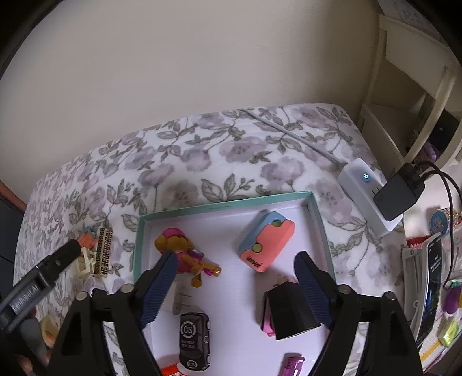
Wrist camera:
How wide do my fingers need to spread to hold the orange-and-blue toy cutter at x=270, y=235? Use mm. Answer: I'd say 40 millimetres.
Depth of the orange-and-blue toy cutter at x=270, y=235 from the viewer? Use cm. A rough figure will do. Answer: 19 centimetres, roughly.
